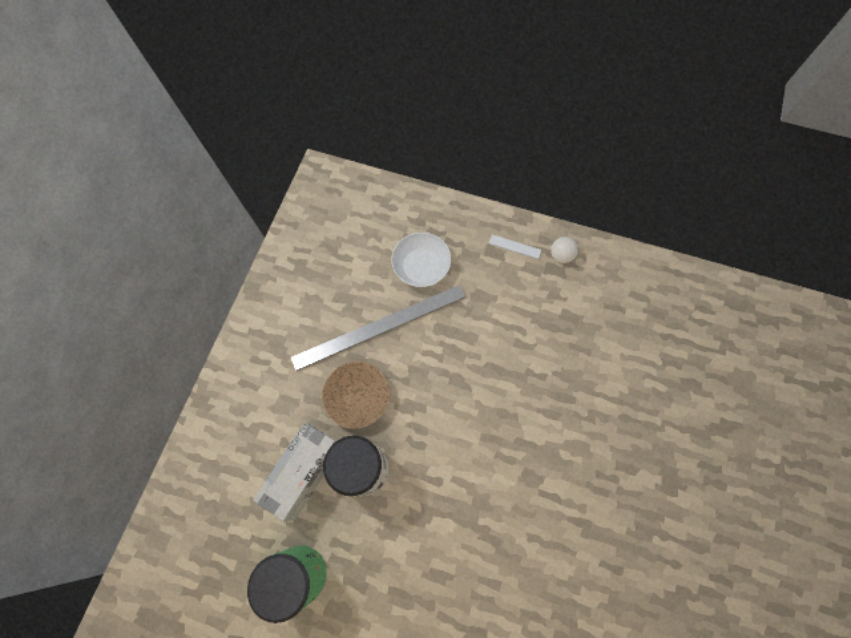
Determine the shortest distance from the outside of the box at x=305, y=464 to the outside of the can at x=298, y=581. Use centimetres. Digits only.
3
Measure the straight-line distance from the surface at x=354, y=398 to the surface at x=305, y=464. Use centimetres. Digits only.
13
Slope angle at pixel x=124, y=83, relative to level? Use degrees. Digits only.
90
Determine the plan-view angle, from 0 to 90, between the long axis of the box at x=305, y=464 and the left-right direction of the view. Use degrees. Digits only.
59
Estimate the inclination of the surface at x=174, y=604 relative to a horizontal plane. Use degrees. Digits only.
0
